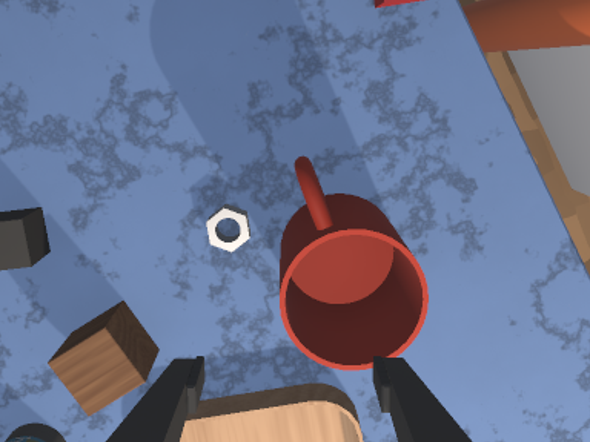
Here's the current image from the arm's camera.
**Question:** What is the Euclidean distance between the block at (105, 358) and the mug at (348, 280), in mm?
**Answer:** 161 millimeters

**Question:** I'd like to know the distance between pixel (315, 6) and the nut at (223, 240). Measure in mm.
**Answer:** 160 millimeters

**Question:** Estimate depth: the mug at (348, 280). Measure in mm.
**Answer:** 398 millimeters

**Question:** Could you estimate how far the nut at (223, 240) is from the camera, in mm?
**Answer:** 383 millimeters

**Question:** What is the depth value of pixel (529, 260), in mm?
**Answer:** 402 millimeters

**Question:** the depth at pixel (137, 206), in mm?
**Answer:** 386 millimeters

